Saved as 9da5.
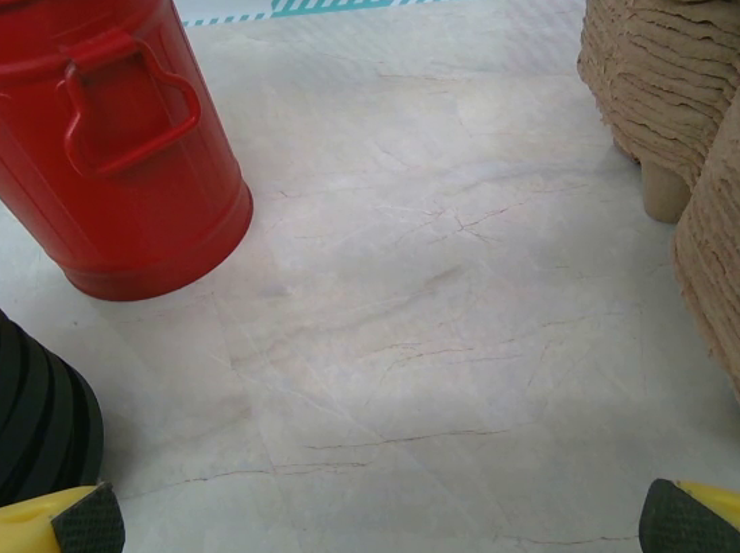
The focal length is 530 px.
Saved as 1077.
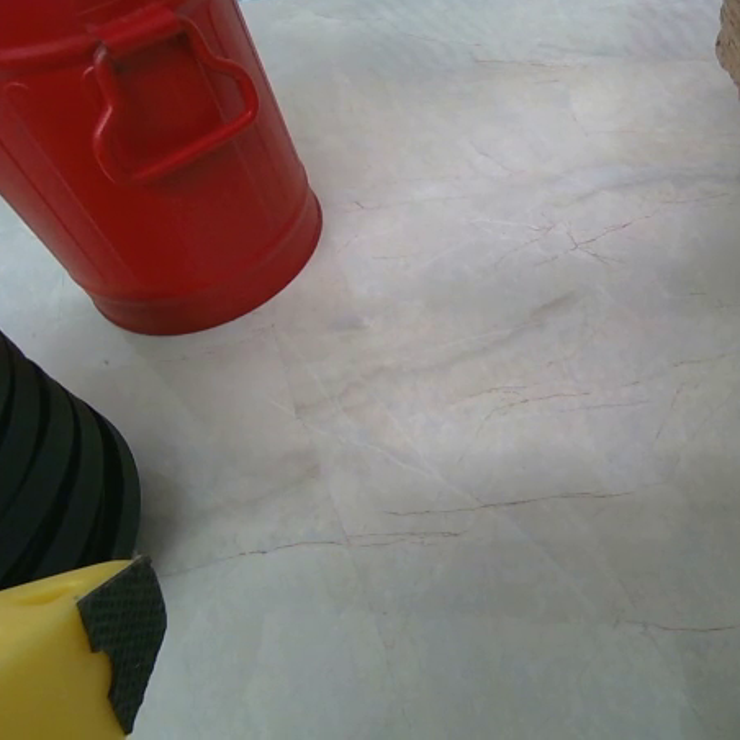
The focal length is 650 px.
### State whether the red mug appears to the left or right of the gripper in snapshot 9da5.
Left

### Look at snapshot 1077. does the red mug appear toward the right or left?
Left

